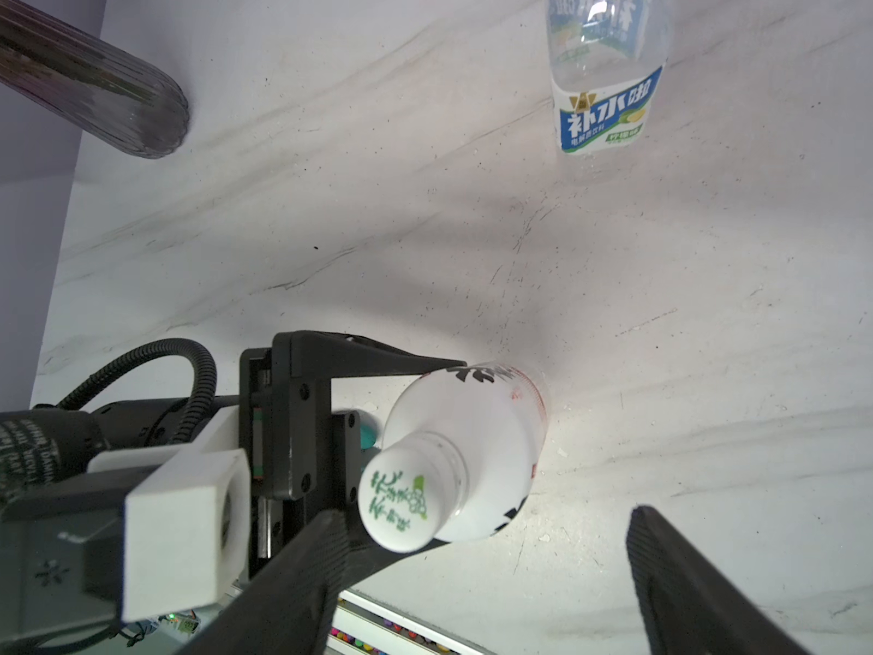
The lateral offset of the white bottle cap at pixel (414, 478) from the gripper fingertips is 0.9 inches left.
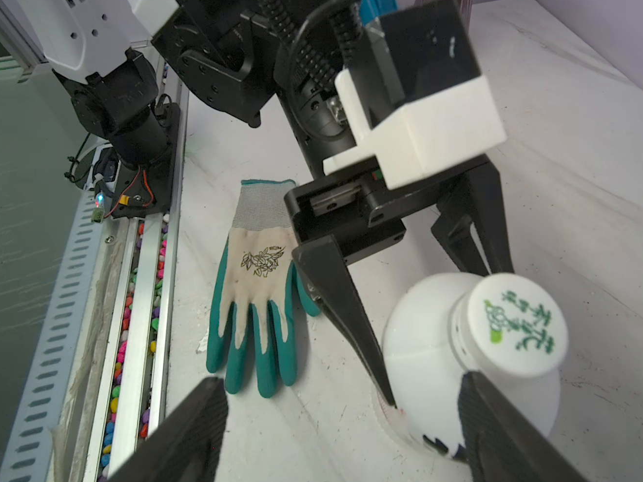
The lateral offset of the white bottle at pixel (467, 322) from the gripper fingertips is 1.5 inches right.
